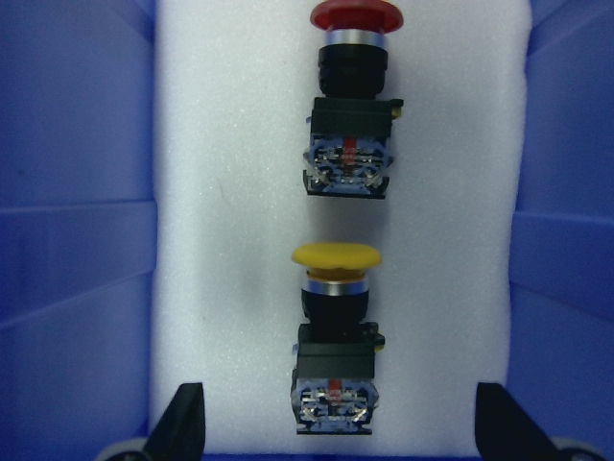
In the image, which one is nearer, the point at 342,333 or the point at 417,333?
the point at 342,333

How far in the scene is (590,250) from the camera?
0.163 metres

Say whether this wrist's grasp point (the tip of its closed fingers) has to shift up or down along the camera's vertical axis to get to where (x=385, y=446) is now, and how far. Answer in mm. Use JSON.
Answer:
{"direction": "down", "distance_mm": 50}

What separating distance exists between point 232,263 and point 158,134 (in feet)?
0.232

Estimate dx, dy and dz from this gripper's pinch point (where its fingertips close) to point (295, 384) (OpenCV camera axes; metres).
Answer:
(-0.019, 0.005, 0.022)

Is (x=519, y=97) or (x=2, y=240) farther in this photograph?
(x=519, y=97)

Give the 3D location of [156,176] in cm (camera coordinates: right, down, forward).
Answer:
(-7.4, -2.6, 21.3)

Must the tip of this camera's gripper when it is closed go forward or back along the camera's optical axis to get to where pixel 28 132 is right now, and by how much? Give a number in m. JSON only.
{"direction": "back", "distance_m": 0.024}

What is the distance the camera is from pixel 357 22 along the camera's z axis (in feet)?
0.585

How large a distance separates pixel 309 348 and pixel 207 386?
0.071 meters

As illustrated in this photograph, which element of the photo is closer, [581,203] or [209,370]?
[581,203]

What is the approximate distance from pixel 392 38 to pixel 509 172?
0.280 feet

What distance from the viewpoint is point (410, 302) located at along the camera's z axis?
0.215 meters

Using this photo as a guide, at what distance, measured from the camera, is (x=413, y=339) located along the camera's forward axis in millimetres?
217

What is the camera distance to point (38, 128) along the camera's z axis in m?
0.140

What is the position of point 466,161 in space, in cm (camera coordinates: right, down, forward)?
(7.5, -3.3, 21.3)

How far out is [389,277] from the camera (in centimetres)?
21.5

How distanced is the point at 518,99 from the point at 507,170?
0.034m

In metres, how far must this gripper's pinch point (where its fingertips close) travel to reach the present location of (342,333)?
0.028

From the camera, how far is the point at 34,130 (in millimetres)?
138

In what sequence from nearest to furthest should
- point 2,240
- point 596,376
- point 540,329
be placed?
point 2,240 < point 596,376 < point 540,329

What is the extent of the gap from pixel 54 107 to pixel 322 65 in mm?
101

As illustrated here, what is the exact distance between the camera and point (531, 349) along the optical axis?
19.9cm

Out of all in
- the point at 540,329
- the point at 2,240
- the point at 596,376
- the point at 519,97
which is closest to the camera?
the point at 2,240

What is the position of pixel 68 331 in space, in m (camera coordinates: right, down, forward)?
(-0.086, 0.036, 0.157)

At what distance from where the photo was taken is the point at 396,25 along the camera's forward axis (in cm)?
18.4

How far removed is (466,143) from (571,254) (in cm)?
7.0
